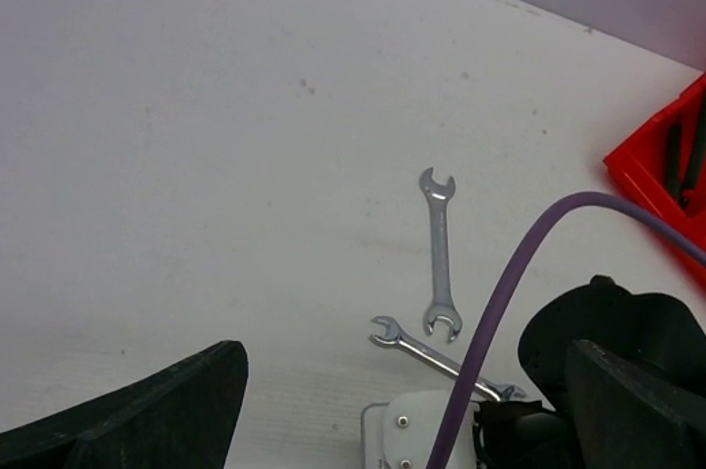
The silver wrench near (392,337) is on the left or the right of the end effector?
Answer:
left
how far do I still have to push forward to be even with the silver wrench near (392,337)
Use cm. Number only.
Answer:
16
